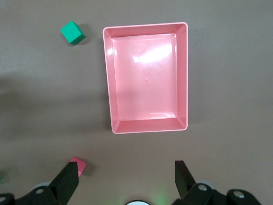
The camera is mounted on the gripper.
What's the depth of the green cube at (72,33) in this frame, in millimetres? 514
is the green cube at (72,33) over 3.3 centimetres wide yes
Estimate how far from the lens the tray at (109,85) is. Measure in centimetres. 50.8
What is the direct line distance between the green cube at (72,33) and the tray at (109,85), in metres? 0.202
